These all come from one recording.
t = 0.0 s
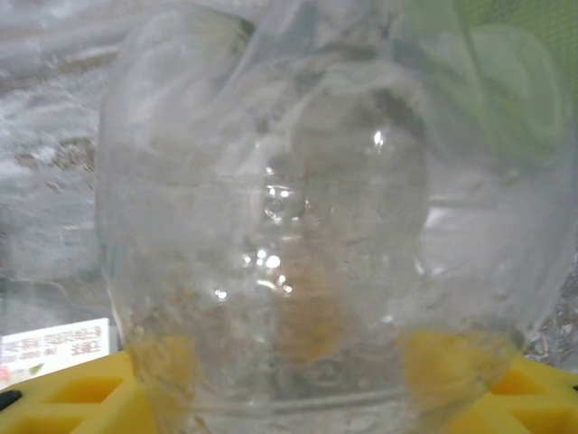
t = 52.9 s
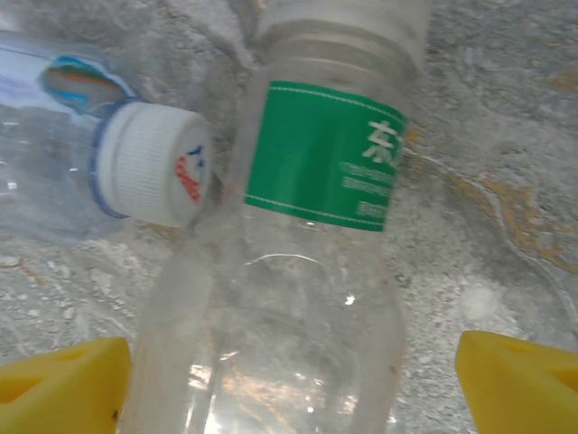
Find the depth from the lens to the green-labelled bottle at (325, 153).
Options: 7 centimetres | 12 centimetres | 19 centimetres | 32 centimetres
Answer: 7 centimetres
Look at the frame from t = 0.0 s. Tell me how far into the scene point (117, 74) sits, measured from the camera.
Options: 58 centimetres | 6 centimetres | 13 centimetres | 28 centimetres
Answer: 28 centimetres
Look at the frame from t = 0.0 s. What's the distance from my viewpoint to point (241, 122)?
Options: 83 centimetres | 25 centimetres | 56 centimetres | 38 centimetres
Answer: 25 centimetres
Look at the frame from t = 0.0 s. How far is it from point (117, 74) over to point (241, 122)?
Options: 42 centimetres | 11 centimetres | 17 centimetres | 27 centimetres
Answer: 11 centimetres
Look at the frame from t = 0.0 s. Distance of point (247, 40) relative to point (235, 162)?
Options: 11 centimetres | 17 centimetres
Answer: 11 centimetres
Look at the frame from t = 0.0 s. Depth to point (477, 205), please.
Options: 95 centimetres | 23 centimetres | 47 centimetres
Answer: 23 centimetres
